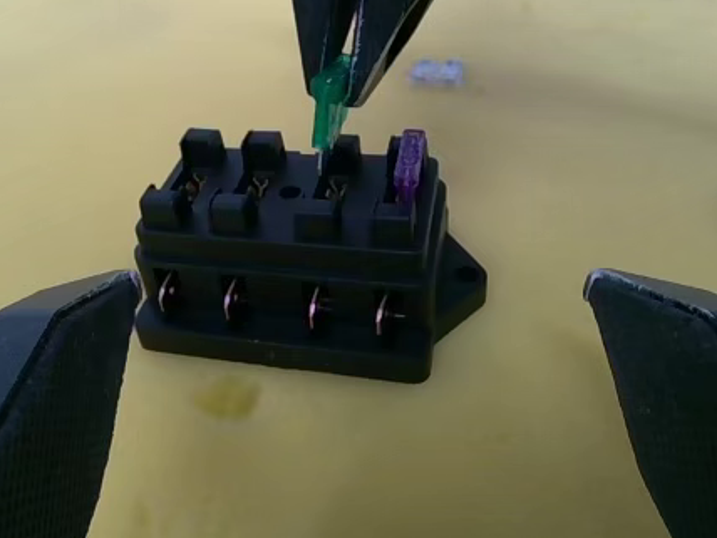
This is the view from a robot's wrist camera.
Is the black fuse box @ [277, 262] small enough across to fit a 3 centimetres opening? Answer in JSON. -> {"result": false}
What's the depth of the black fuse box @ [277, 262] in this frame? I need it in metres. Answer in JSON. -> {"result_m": 0.132}
